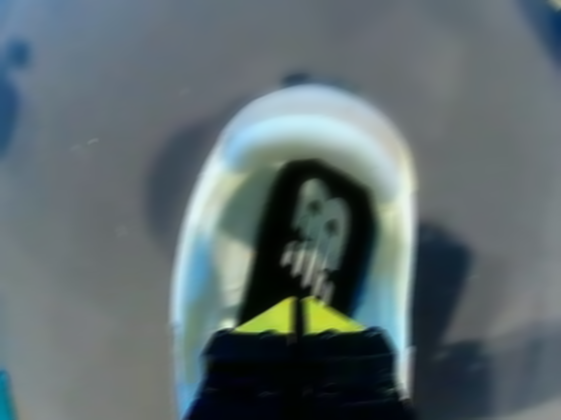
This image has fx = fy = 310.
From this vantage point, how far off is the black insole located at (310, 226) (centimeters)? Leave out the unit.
14.3
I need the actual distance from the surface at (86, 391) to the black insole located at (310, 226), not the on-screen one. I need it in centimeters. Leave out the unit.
27.2
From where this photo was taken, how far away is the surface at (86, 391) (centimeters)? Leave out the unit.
21.1
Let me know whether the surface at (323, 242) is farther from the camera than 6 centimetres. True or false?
true
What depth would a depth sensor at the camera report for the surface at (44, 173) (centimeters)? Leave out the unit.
19.0
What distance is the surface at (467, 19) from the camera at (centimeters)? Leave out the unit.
16.4
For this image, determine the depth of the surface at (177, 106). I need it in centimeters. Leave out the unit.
18.1
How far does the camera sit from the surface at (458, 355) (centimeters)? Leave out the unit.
19.4
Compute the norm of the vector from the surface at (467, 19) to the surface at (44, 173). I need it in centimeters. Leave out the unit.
34.9
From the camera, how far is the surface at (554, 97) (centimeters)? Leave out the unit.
16.7
